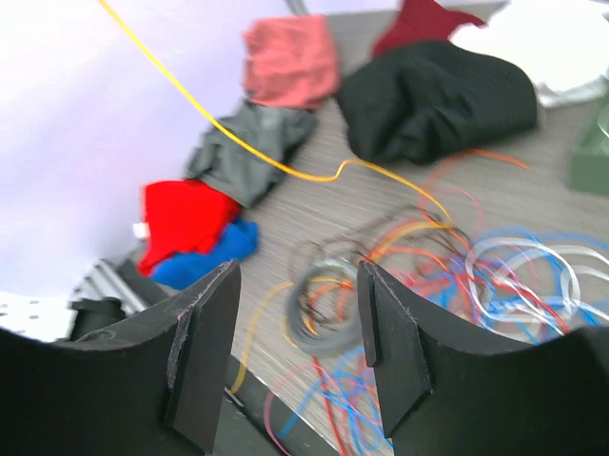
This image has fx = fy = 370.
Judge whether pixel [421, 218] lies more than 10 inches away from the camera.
yes

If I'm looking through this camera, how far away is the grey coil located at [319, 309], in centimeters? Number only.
46.8

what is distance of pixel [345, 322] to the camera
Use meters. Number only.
0.439

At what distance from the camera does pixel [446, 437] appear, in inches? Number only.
2.7

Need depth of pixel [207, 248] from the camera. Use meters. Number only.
0.553

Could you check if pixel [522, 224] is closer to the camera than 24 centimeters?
no

